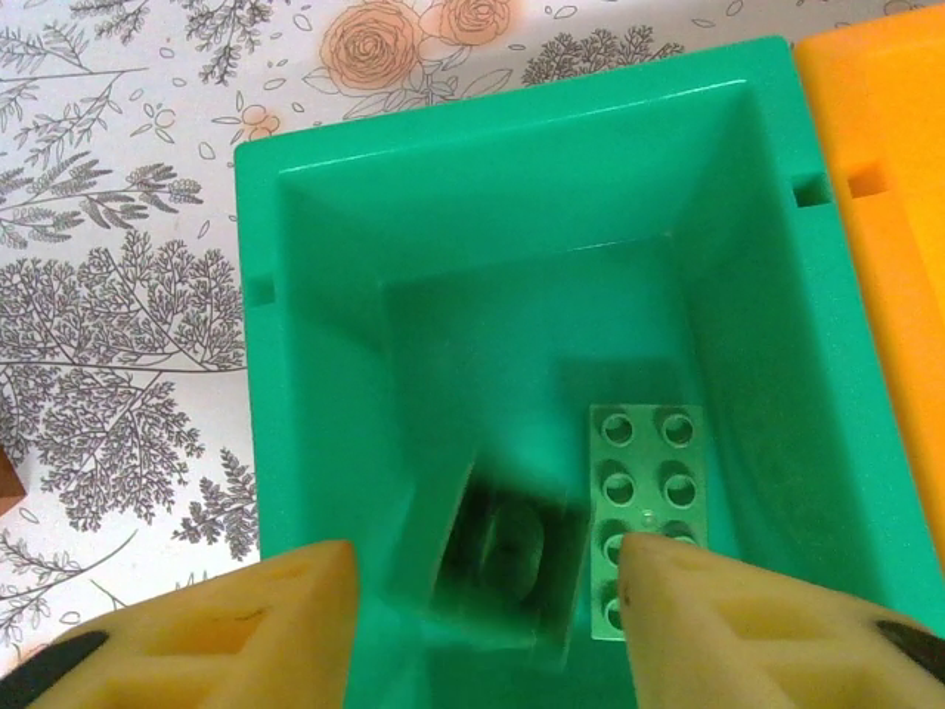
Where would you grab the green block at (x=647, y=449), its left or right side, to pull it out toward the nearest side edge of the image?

right

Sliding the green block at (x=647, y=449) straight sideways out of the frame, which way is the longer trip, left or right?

left

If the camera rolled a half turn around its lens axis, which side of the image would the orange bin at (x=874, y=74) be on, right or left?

left

